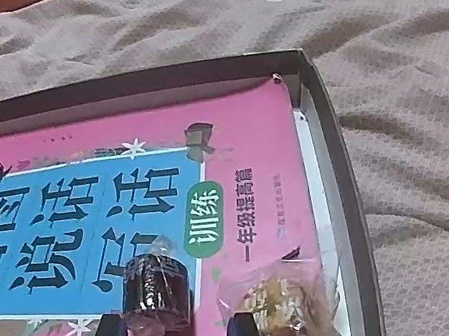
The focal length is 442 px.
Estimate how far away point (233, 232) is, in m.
0.21
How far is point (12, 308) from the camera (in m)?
0.21
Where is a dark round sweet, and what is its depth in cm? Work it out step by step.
Position in the image: (156, 285)
Endpoints: (143, 254), (168, 334)
Apparent span = sqrt((168 - 143)**2 + (334 - 254)**2) = 84 px
Actual span ~ 3.5 cm
Distance from the camera = focal length * actual span / apparent span = 442 * 3.5 / 84 = 18.4 cm
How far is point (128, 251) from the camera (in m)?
0.22
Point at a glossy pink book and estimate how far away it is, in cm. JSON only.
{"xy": [71, 213], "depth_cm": 24.8}
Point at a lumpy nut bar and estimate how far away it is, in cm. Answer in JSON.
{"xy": [286, 314], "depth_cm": 13.8}
